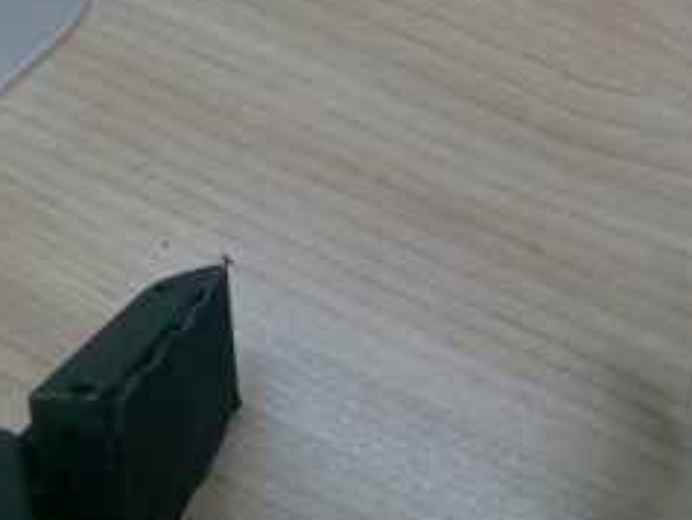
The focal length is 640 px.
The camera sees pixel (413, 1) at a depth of 159 mm.
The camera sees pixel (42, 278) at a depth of 126 mm.
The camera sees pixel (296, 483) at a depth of 107 mm.
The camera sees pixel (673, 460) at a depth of 106 mm.
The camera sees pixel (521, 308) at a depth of 120 mm.
